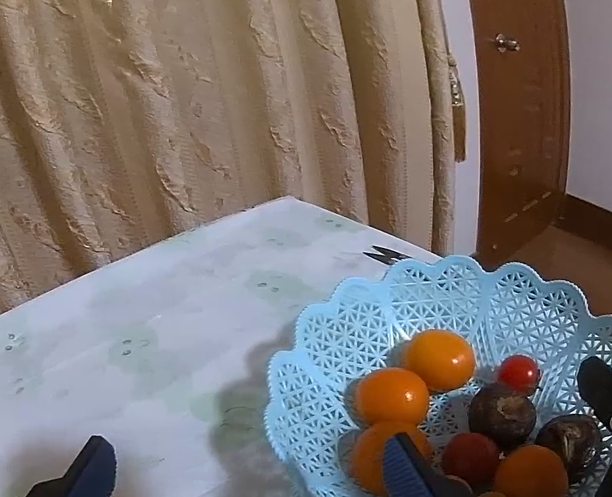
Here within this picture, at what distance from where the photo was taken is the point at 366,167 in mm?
906

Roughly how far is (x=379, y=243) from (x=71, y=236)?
44.3 centimetres

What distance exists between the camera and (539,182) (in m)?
1.758

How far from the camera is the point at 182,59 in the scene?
649 mm

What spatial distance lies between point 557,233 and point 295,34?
189.1 centimetres

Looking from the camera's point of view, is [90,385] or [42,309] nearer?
[90,385]

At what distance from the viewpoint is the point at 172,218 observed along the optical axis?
0.635m

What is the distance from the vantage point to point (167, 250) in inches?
17.47

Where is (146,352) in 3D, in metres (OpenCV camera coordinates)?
(-0.125, 0.080, 0.303)

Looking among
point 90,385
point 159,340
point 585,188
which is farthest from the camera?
point 585,188

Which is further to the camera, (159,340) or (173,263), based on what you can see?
(173,263)

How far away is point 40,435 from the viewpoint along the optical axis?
228mm

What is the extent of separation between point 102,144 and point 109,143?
0.043 feet

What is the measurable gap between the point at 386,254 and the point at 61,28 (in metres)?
0.590

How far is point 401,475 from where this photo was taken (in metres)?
0.095

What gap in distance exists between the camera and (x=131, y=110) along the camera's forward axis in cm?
56.5

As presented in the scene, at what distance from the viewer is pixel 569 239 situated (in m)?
1.914

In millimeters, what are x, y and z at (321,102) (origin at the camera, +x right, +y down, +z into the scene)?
(35, -283, 773)

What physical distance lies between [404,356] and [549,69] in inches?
76.72

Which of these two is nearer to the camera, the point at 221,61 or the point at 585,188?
the point at 221,61

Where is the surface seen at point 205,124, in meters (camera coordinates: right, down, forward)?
(-0.174, -0.229, 0.716)

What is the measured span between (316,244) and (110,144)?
0.411m

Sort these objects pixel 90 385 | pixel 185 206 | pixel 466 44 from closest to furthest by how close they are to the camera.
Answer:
pixel 90 385, pixel 185 206, pixel 466 44
